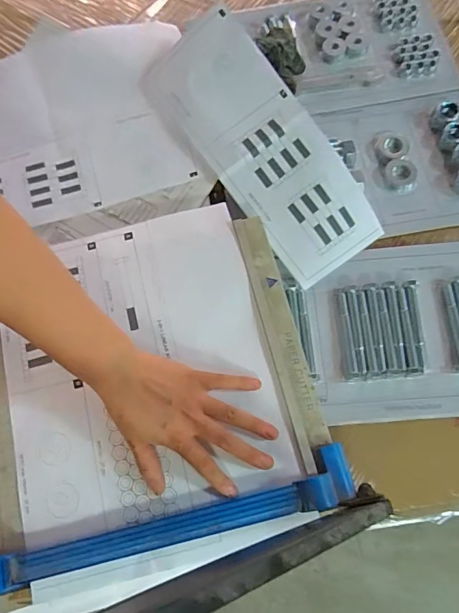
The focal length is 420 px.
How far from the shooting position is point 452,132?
62.4 centimetres

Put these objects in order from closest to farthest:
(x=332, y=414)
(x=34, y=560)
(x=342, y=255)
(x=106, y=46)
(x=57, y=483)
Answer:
(x=34, y=560) < (x=57, y=483) < (x=332, y=414) < (x=342, y=255) < (x=106, y=46)

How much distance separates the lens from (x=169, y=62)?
0.641 m

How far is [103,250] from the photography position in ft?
1.722

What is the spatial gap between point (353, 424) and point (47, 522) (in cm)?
35.0

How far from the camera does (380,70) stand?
678 mm

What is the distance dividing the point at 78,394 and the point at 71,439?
49 mm

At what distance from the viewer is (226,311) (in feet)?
1.609

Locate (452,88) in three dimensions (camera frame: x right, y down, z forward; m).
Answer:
(0.323, -0.313, 0.659)

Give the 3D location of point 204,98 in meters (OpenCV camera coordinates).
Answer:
(-0.035, -0.279, 0.605)

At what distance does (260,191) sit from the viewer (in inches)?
22.47

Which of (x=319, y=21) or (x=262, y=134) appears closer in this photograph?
(x=262, y=134)

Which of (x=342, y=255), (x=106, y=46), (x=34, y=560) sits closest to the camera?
(x=34, y=560)

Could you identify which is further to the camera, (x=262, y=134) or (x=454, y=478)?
(x=262, y=134)

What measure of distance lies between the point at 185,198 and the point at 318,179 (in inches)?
6.92

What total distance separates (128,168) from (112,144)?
0.047 metres

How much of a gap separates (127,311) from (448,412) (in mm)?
387

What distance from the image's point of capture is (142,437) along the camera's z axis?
399 millimetres

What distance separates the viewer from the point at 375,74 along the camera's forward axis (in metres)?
0.677

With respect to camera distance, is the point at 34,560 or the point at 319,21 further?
the point at 319,21

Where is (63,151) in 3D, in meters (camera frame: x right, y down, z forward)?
(-0.237, -0.217, 0.620)

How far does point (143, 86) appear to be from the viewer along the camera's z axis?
640 mm

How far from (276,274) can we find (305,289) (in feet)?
0.196
